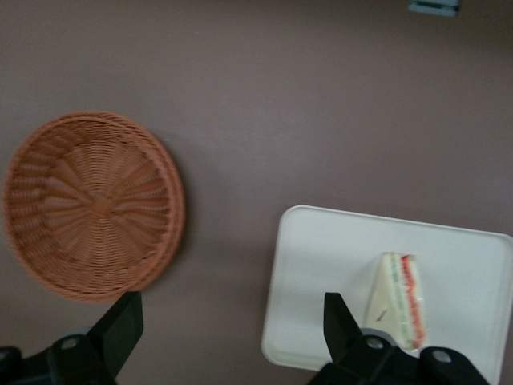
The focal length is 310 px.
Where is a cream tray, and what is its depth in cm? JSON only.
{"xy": [321, 264], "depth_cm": 50.6}
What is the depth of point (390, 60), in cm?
49.2
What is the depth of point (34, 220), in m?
0.509
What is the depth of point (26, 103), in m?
0.528
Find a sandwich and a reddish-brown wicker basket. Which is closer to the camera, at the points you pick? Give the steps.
Sandwich: pixel (397, 300), depth ≈ 45.4 cm
Reddish-brown wicker basket: pixel (91, 205), depth ≈ 51.2 cm
Compare the depths: 45.4 < 51.2
Closer to the camera: sandwich
